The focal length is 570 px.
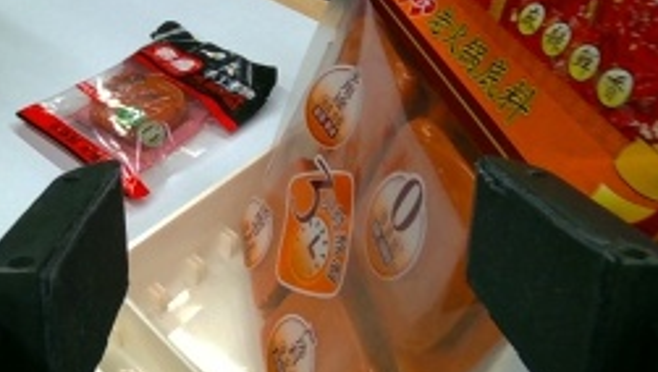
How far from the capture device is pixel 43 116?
1.124 feet

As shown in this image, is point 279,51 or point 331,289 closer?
point 331,289

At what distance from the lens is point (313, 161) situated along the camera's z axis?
242mm

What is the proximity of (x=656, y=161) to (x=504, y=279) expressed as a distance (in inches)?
2.11

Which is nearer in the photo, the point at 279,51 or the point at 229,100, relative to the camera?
the point at 229,100

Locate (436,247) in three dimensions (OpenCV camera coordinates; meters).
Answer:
(0.030, 0.017, 0.170)

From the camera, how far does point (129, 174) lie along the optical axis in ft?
1.077

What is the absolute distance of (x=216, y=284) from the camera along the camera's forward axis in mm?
292

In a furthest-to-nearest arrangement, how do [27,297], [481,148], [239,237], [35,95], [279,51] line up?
[279,51]
[35,95]
[239,237]
[481,148]
[27,297]

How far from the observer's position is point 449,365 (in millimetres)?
176

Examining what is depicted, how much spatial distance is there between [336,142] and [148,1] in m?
0.341

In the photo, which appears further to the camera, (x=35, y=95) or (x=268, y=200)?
(x=35, y=95)

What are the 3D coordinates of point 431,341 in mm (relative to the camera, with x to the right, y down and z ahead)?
(29, 46, 175)

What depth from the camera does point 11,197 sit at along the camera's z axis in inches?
12.18

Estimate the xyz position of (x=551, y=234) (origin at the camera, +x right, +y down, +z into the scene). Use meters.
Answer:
(0.030, 0.007, 0.083)

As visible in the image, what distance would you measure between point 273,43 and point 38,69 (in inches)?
7.48

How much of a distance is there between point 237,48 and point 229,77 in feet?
0.199

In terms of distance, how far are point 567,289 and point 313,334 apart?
15.4 cm

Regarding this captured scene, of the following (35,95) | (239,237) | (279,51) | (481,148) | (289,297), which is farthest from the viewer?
(279,51)

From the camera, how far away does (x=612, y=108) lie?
0.137 m

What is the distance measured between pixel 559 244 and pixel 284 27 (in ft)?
1.459

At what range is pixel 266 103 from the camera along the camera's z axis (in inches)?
16.28

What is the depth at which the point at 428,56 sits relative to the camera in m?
0.193
